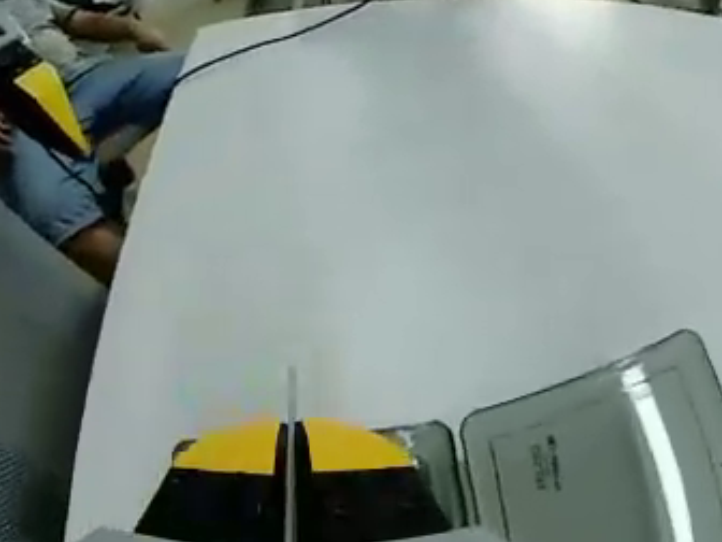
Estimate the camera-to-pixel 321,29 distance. 54.4cm
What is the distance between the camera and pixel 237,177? 35.3cm
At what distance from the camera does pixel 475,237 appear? 30.6cm
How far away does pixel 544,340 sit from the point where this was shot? 25.4cm
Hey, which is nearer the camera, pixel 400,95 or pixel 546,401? pixel 546,401
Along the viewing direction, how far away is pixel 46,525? 19.5cm
